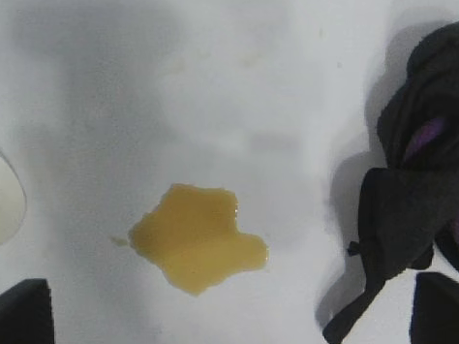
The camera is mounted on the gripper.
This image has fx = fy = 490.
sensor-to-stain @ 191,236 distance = 27.6 centimeters
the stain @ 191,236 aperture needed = 5.9 centimeters
